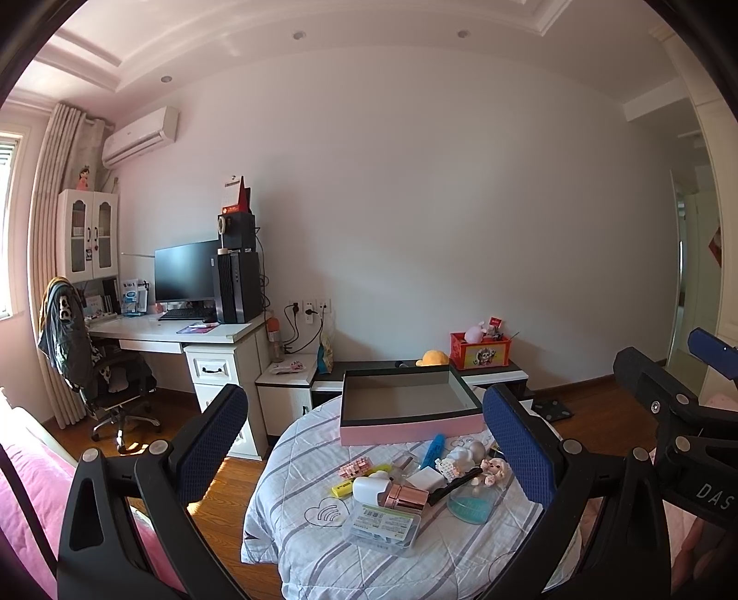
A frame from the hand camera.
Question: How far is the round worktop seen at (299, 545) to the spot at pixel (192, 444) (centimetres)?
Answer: 33.5 cm

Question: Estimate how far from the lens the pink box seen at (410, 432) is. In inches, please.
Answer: 19.3 in

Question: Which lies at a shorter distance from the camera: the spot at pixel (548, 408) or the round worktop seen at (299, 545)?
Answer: The round worktop seen at (299, 545)

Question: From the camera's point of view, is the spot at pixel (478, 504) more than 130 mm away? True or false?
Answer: True

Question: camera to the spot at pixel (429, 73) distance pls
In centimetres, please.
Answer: 143.5 cm

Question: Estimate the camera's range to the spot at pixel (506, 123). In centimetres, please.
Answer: 147.9 cm

